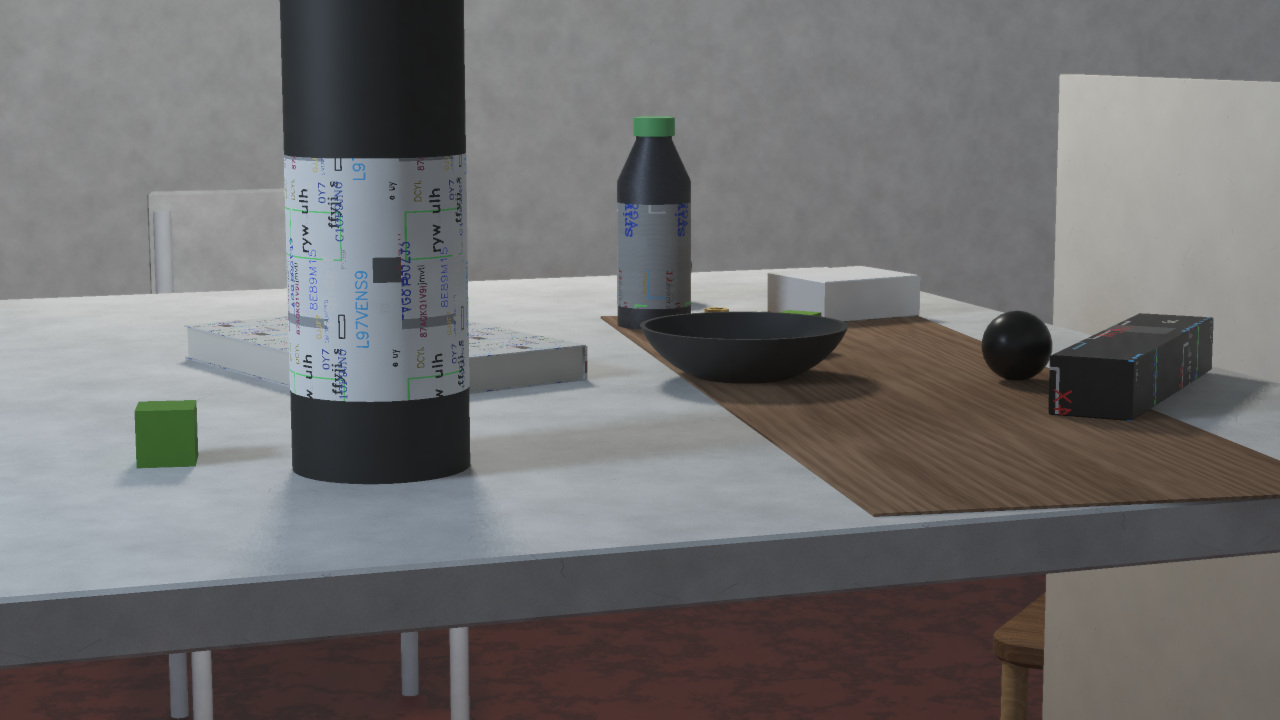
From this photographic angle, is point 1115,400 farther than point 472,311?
No

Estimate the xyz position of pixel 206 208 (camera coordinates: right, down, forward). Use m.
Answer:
(-0.683, -0.239, 3.405)

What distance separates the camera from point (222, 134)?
4398 mm

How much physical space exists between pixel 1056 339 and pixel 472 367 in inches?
17.63

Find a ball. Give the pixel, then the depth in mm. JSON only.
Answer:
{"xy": [1017, 345], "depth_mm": 1298}

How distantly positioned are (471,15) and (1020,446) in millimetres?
3530

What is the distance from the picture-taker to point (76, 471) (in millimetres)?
1064

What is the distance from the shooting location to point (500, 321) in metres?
1.606

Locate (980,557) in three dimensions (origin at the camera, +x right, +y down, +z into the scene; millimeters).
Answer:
(151, 88, 960)

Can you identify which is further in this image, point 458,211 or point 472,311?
point 472,311

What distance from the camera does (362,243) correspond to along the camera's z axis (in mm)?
1014

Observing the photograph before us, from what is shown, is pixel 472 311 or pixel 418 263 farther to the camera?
pixel 472 311

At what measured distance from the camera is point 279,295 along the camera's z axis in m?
1.765

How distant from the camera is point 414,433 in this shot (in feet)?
3.391

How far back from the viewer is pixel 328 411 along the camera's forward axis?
103.2 cm

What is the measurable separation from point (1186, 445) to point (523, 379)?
1.327 ft

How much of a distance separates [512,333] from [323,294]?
14.43 inches

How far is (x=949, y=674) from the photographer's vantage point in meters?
3.724
